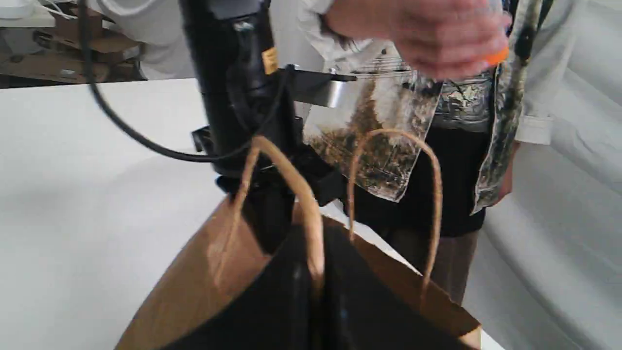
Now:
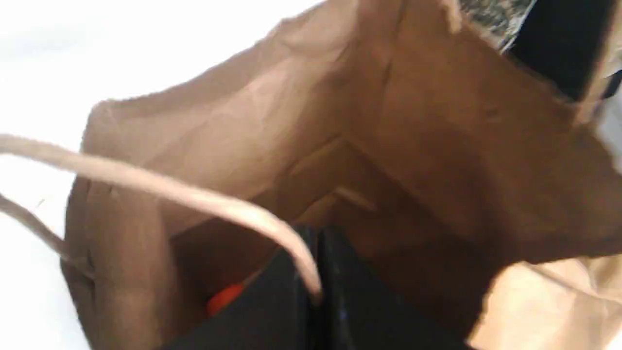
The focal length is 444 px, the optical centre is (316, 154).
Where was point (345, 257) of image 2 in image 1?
on the gripper
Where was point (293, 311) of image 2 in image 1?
on the gripper
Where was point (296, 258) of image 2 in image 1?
on the gripper
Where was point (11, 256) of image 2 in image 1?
out of view
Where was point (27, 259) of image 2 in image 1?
out of view
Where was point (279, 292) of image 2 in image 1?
on the gripper
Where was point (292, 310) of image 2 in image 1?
on the gripper
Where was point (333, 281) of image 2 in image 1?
on the gripper
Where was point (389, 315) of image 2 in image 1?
on the gripper
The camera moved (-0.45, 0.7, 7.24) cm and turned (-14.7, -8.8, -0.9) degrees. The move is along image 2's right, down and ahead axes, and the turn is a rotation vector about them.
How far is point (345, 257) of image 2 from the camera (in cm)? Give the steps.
Same point in image 1: it moves with the camera, so can't triangulate
Depth by eye ≈ 9.7 cm
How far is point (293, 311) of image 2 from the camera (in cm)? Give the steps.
Same point in image 1: it moves with the camera, so can't triangulate
Depth by eye ≈ 7.4 cm
